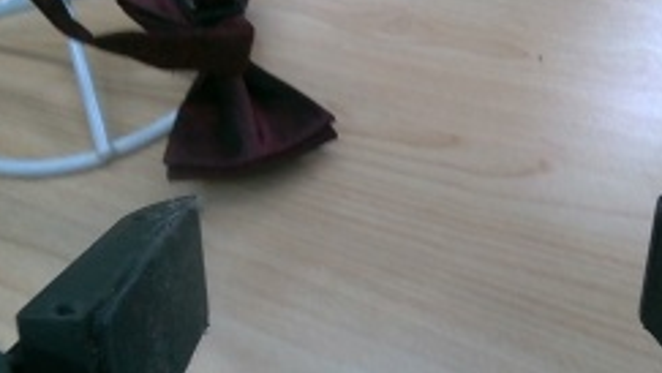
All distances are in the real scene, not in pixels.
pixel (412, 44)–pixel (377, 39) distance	0.6 in.
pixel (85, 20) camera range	11.2 in.
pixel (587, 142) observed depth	8.2 in.
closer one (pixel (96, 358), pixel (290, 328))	Pixel (96, 358).
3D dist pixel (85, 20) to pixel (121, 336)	9.8 in.
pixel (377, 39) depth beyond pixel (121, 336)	7.3 in.
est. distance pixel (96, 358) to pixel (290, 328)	4.4 in.
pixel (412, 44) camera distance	9.9 in.
